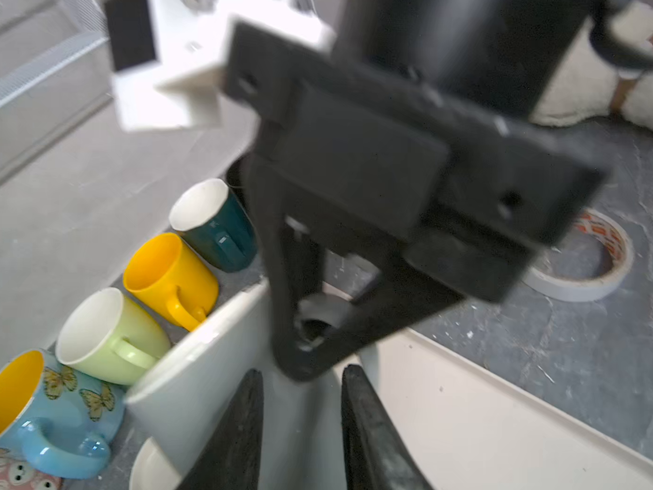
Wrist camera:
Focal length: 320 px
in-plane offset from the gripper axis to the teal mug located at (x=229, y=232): 3.5 inches left and 4.6 inches down
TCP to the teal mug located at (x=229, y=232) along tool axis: 11.2 inches
